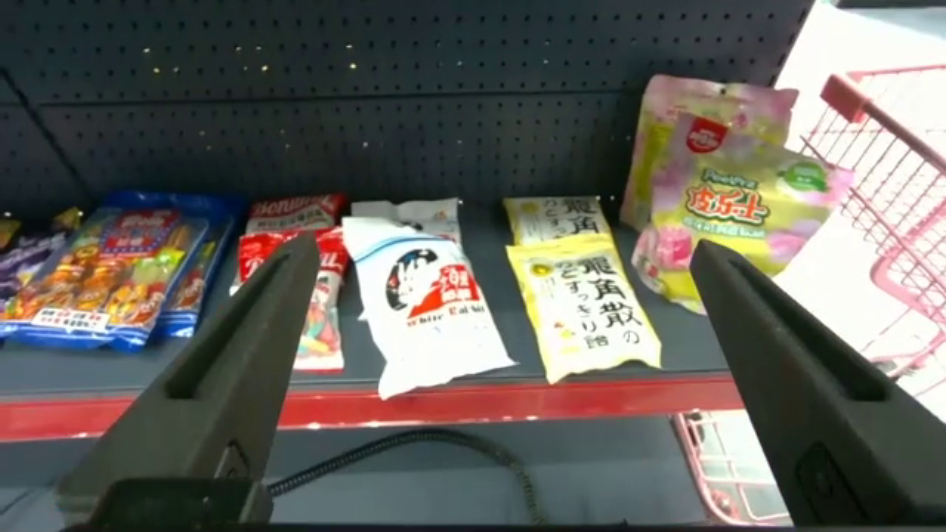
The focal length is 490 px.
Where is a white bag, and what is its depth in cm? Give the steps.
Position in the image: (429, 296)
Edge pixels: (362, 309), (475, 279)
Apparent size = sqrt((475 - 362)^2 + (309 - 279)^2) = 117 px
Physical size: about 11.7 cm
Depth = focal length * physical size / apparent size = 490 * 11.7 / 117 = 49.0 cm
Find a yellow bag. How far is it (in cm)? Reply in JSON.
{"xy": [583, 302], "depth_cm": 50.7}
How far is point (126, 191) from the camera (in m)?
0.597
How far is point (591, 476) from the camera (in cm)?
76.2
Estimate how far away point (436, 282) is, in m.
0.481
